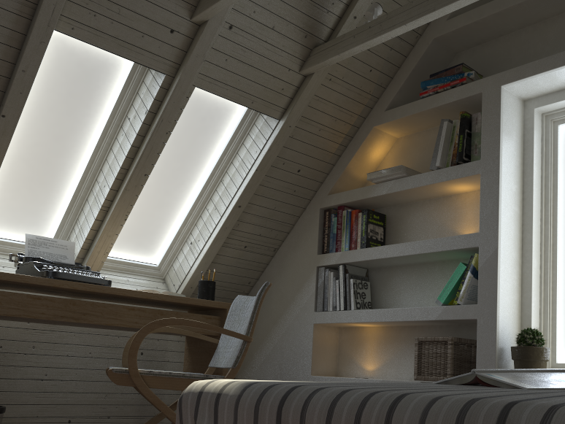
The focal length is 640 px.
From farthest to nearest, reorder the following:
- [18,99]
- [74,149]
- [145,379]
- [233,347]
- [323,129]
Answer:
[323,129] > [74,149] > [18,99] > [233,347] > [145,379]

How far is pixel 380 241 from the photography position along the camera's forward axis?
11.3 ft

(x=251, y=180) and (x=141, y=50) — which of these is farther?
(x=251, y=180)

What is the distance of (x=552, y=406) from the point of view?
0.58 meters

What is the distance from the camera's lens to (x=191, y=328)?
320 cm

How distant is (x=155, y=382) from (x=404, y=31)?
67.4 inches

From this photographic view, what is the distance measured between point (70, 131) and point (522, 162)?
2.10m

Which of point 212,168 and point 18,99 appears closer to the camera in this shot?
point 18,99

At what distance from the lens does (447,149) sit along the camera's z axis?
3076 millimetres

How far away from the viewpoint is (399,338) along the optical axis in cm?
327

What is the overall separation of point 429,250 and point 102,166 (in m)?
1.62

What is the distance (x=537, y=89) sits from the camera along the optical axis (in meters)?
2.90

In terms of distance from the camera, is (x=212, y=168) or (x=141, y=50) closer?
(x=141, y=50)

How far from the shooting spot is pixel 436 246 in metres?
2.97

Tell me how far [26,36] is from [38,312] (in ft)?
3.56

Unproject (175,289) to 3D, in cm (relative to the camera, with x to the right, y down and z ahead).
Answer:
(-62, 45, 372)

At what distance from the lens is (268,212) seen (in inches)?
143

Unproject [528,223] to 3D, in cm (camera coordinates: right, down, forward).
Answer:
(111, 5, 286)

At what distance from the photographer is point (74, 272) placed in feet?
9.74

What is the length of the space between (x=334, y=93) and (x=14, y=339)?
1983 mm

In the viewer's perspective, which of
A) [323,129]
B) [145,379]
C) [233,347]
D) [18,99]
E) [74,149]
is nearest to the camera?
[145,379]

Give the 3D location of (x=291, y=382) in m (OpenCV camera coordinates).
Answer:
(0.01, 0.26, 0.94)

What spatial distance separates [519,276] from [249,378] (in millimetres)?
1766
